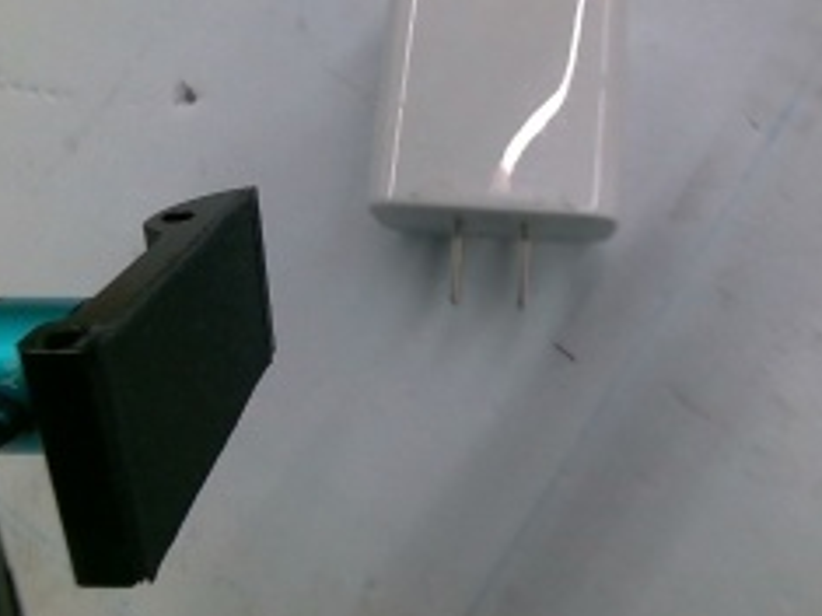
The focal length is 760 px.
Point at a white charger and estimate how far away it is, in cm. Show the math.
Pixel: (501, 103)
Opposite edges: (378, 128), (619, 143)
Size in pixels = sqrt((619 - 378)**2 + (143 - 128)**2) = 241 px
True size ~ 4.4 cm
Depth = focal length * true size / size in pixels = 760 * 4.4 / 241 = 13.9 cm
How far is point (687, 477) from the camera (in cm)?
15.1
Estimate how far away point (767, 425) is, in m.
0.153
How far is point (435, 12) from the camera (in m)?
0.145
